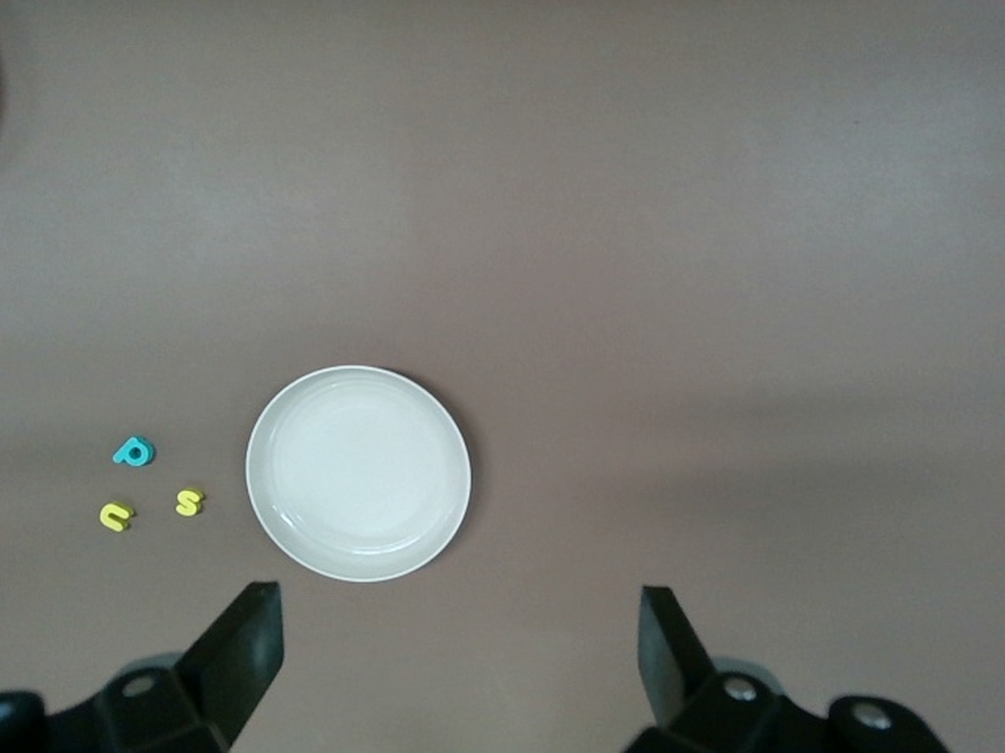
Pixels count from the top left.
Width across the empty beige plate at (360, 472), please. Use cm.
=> 19.9cm
